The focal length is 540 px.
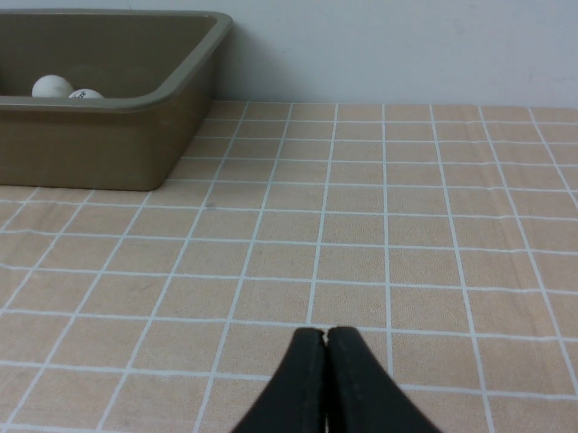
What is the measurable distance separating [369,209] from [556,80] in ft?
0.870

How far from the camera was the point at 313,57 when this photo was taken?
563 mm

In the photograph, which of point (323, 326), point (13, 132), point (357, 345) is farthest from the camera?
point (13, 132)

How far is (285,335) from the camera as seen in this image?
0.315 meters

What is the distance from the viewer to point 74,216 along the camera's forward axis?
42.8 centimetres

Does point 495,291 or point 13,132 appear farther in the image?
point 13,132

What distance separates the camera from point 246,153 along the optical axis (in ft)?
1.642

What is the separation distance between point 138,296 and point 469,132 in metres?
0.336

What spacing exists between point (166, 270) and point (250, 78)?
0.951ft

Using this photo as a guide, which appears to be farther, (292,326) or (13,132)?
(13,132)

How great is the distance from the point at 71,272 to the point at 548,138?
1.362 ft

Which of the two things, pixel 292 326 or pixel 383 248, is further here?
pixel 383 248

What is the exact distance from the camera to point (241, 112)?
57.1cm

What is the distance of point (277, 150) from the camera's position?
502 millimetres

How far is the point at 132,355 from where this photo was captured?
12.18 inches

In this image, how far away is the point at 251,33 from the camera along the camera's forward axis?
56.0 cm

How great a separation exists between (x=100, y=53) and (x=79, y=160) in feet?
0.633

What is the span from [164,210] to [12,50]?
0.984 feet

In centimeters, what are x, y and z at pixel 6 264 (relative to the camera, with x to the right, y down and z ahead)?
(-19.4, 3.3, 38.4)

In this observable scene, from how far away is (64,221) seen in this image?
42.3 cm

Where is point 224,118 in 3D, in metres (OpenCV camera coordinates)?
(-0.066, -0.100, 0.562)

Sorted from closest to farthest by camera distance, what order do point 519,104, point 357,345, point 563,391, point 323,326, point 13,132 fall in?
point 357,345
point 563,391
point 323,326
point 13,132
point 519,104

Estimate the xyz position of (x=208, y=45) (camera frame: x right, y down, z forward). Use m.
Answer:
(-0.068, -0.145, 0.468)
